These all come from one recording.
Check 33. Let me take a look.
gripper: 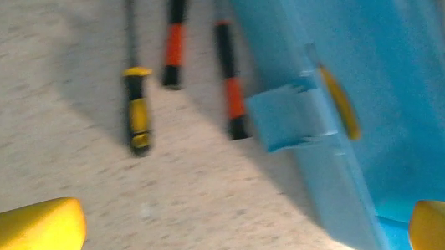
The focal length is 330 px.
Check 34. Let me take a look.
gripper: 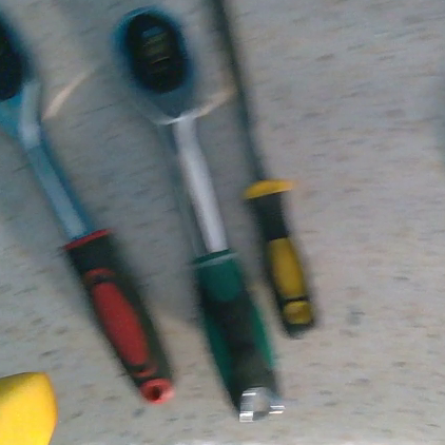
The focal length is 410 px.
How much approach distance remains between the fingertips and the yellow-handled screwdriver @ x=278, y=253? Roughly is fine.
7 centimeters
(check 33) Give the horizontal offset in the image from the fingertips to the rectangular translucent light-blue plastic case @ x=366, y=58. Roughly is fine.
right 12 centimeters
